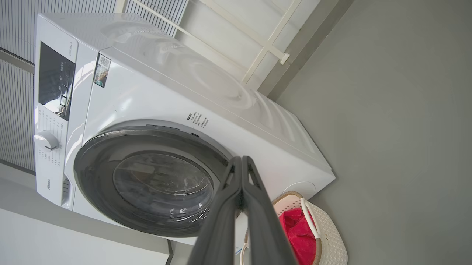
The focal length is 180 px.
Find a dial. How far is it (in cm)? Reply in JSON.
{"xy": [46, 141], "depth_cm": 44.2}
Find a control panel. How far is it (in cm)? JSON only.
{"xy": [55, 81], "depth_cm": 38.2}
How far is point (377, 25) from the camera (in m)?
0.66
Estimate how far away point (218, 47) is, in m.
1.12
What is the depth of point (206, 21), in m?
1.05
